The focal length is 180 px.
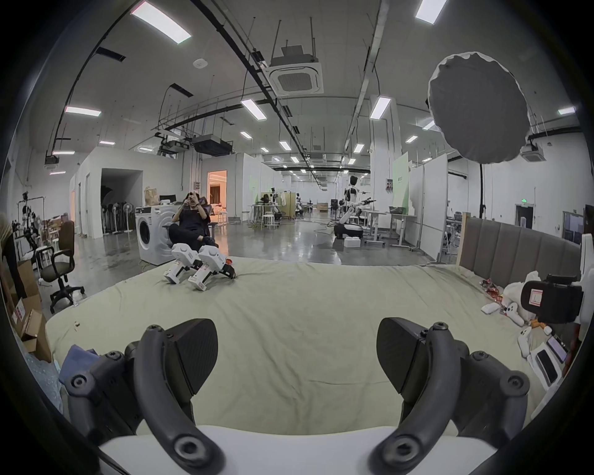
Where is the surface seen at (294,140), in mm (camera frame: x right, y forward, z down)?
(-101, 6499, -4003)

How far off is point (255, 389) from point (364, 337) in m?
0.32

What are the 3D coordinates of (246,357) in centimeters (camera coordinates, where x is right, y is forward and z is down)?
(-12.1, 34.6, 28.5)

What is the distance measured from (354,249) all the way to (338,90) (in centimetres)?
496.9

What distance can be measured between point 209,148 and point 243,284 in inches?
278.61

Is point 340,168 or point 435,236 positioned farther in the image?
point 340,168

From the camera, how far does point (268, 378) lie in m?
0.29

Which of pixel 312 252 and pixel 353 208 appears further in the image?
pixel 353 208

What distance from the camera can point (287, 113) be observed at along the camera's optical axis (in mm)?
5765

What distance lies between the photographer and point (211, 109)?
4.41 metres

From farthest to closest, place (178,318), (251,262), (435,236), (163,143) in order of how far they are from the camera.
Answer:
(163,143) > (435,236) > (251,262) > (178,318)

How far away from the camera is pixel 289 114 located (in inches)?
226.90

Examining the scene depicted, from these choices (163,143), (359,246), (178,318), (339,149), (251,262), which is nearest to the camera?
(178,318)

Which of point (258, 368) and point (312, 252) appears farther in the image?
point (312, 252)

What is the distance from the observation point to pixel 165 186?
5.58 metres

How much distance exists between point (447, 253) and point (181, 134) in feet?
30.93

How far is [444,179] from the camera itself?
198.7 centimetres

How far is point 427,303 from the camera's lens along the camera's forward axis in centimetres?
54.6

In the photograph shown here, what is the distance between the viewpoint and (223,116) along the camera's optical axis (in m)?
5.32

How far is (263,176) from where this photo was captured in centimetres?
701.5

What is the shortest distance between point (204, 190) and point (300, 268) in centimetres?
736.4

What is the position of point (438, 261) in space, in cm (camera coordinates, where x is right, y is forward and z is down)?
(223.5, 217.3, 37.3)

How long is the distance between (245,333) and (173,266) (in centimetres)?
55.0
